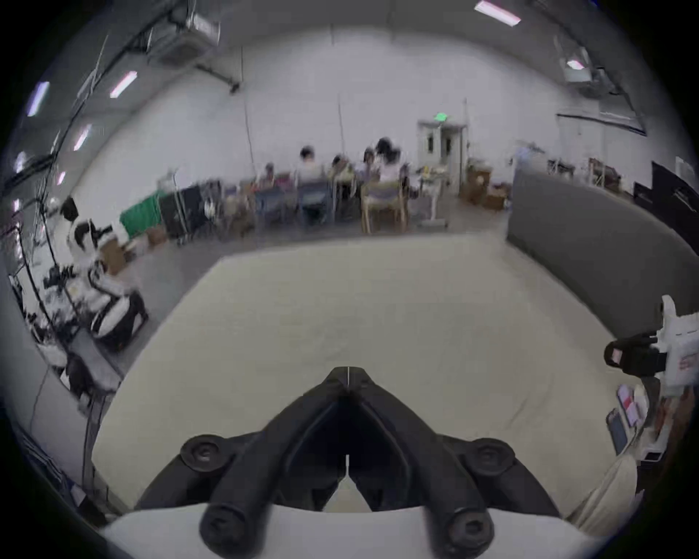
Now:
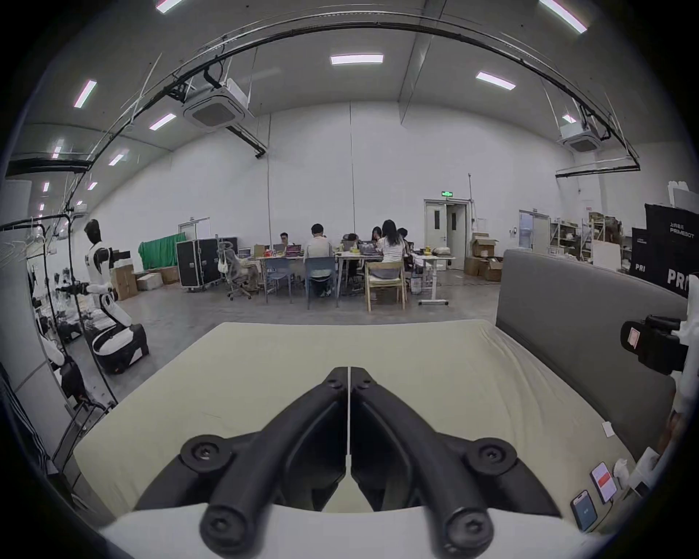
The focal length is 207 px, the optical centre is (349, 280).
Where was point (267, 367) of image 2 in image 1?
[277, 290]
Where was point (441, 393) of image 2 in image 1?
[470, 301]
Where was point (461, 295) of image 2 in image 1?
[459, 218]
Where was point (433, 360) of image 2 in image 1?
[453, 269]
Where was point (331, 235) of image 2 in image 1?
[322, 158]
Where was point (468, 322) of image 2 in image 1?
[478, 237]
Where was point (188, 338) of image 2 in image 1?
[185, 288]
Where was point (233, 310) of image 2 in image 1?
[227, 250]
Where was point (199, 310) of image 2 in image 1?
[191, 258]
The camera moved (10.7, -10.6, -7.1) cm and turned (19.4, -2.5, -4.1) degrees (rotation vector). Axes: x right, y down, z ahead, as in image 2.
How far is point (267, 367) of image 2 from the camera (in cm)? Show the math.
Same point in image 1: (277, 290)
Lens distortion: too large to triangulate
Depth ≈ 87.1 cm
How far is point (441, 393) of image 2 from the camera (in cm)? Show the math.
Same point in image 1: (470, 301)
Lens distortion: too large to triangulate
Depth ≈ 66.1 cm
